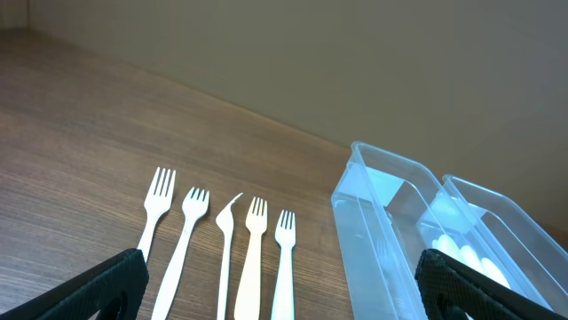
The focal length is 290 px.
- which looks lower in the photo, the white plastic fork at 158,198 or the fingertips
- The fingertips are lower in the photo.
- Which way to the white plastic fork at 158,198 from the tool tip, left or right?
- Pretty sure it's left.
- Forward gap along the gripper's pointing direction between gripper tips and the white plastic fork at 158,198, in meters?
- Looks like 0.200 meters.
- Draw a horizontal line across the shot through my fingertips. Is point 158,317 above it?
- No.
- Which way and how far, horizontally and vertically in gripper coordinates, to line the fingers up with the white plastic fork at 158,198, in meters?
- Move the gripper 0.142 meters left and 0.108 meters down.
